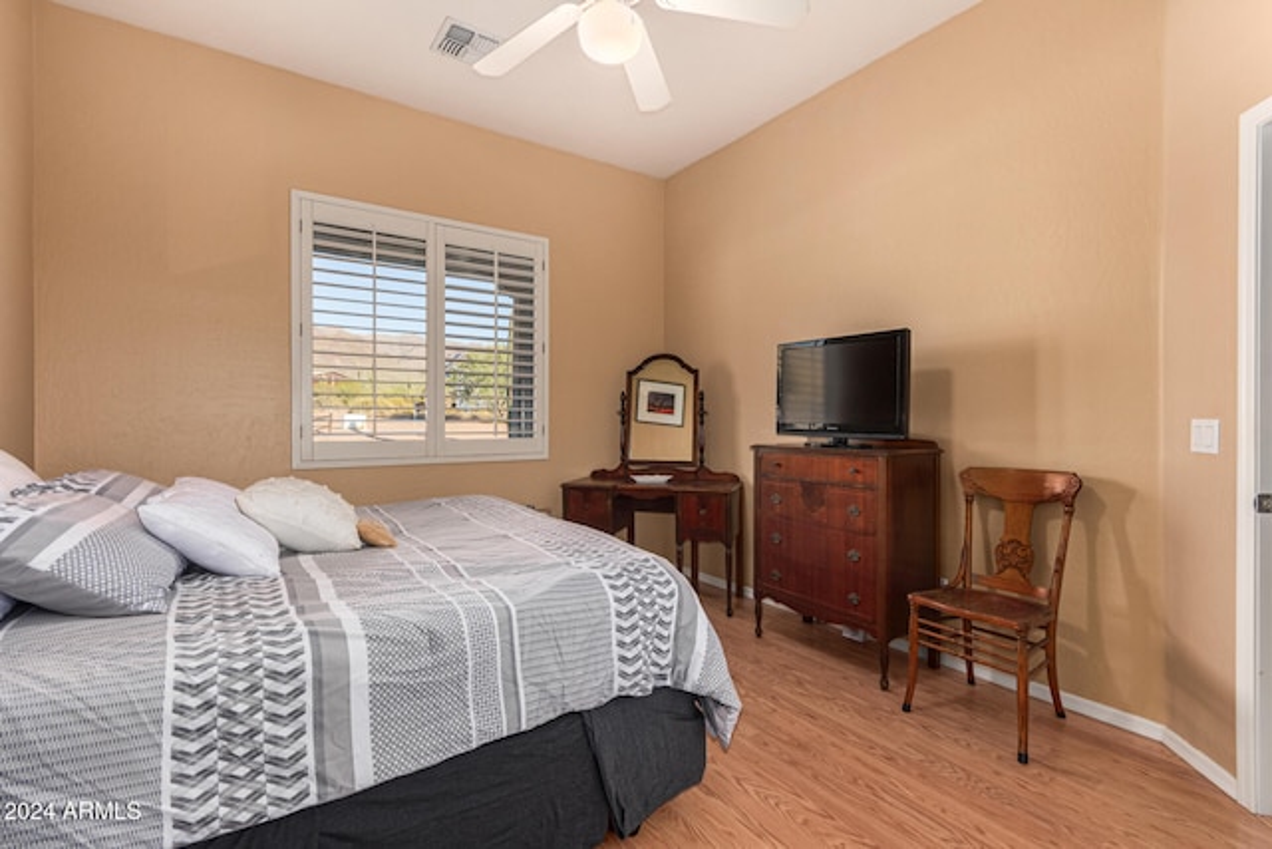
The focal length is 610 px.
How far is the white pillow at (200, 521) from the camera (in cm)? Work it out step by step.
Endpoints: (161, 491), (279, 574)
Physical span ~ 40.6 cm
Apparent span = sqrt((279 - 161)**2 + (574 - 491)**2) = 144 px
Depth = focal length * physical span / apparent span = 610 * 40.6 / 144 = 172.0 cm
